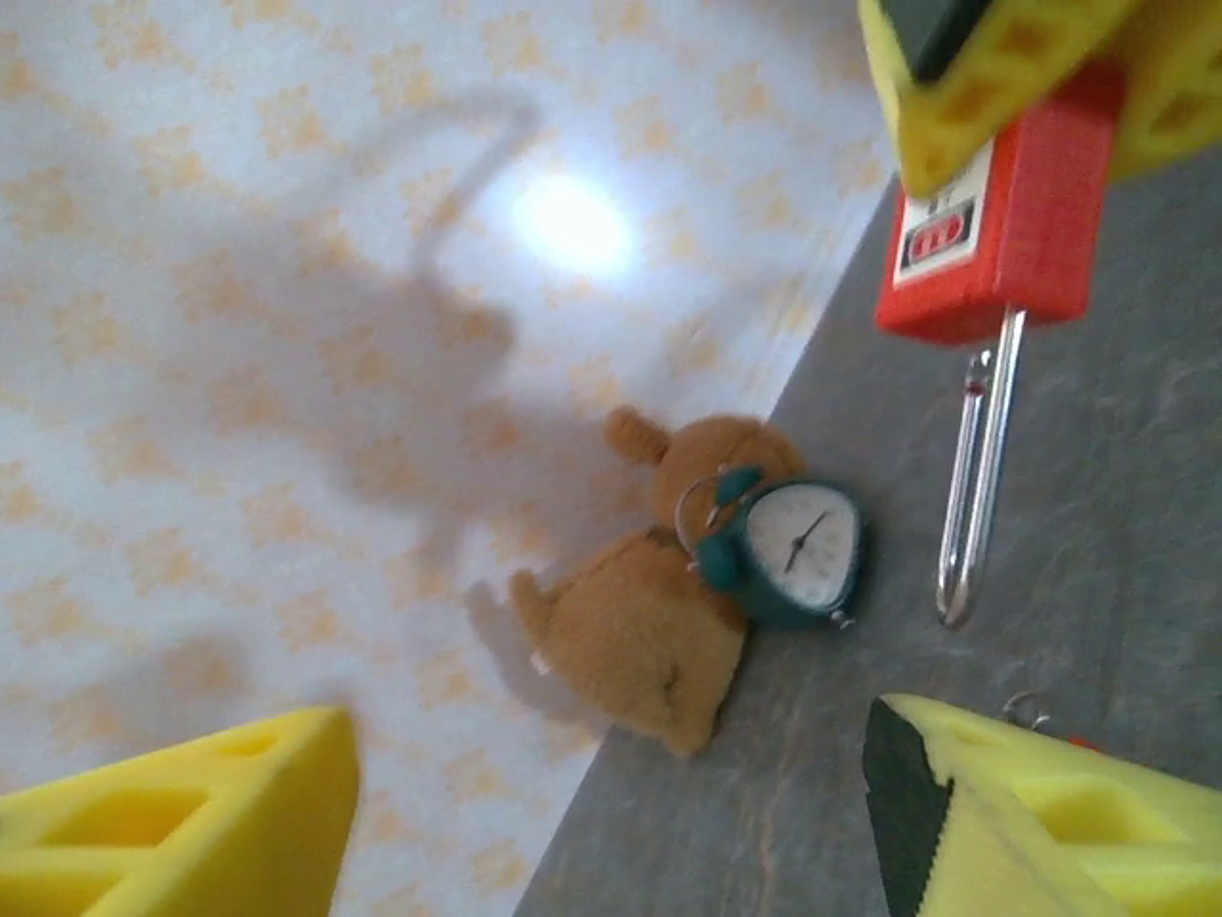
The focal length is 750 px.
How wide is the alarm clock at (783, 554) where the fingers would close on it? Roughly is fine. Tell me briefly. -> About 11 centimeters across.
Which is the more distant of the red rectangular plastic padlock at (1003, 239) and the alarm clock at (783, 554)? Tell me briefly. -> The more distant is the alarm clock.
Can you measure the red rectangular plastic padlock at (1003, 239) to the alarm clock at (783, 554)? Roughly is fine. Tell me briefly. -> Looks like 33 centimeters.
